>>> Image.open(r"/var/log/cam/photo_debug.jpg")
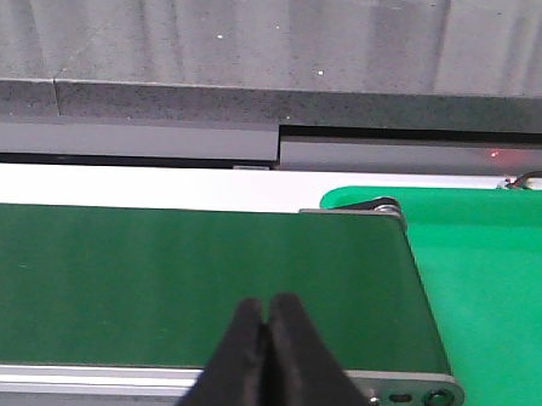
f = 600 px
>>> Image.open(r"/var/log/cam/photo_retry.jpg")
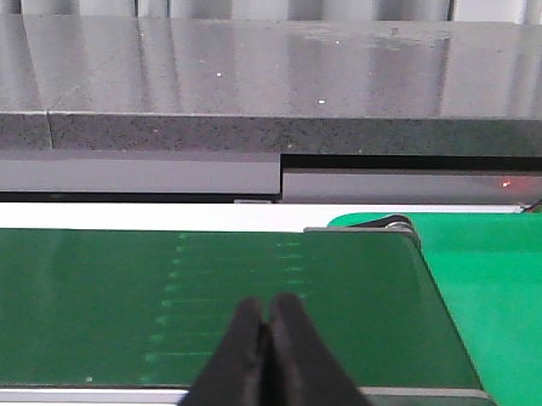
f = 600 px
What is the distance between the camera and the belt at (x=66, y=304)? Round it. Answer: 34 centimetres.
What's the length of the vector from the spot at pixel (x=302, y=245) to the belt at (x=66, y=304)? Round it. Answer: 15 centimetres.
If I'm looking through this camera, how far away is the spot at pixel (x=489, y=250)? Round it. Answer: 52 centimetres.
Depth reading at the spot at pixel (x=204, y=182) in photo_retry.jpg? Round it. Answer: 61 centimetres.
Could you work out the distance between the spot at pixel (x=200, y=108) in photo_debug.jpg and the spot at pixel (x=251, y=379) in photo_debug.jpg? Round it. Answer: 53 centimetres.
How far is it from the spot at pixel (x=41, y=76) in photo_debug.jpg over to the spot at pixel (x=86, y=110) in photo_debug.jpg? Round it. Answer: 5 centimetres.
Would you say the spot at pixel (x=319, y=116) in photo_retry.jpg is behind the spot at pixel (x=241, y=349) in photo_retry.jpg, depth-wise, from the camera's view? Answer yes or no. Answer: Yes.
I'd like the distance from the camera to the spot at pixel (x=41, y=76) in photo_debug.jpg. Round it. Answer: 58 centimetres.
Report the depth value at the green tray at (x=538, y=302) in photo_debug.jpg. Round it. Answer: 47 centimetres.
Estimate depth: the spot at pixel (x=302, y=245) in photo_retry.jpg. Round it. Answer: 40 centimetres.
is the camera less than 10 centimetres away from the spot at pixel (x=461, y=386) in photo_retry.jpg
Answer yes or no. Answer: No.
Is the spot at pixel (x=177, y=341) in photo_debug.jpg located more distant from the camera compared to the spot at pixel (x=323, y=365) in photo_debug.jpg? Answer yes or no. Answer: Yes.
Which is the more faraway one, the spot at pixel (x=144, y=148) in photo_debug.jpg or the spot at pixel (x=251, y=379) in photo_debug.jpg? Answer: The spot at pixel (x=144, y=148) in photo_debug.jpg.
